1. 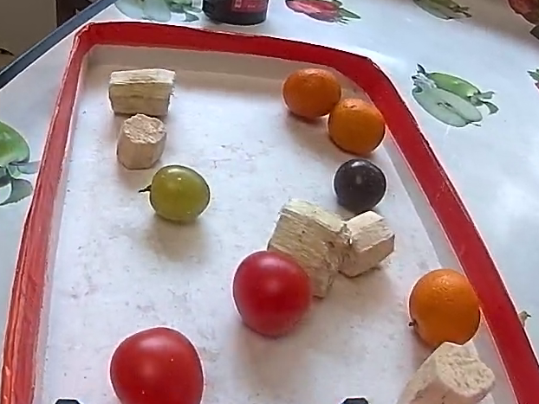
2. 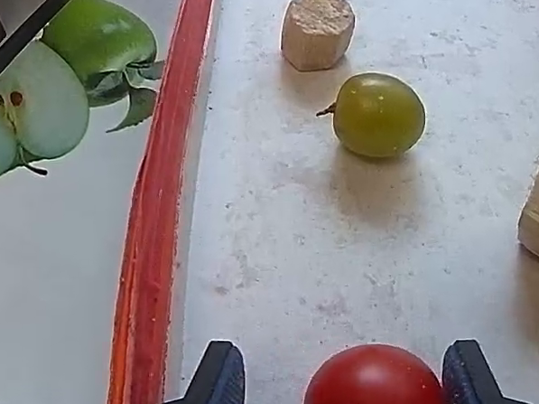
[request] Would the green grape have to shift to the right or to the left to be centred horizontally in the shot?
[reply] Left
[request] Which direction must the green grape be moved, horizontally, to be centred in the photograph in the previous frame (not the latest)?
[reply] Right
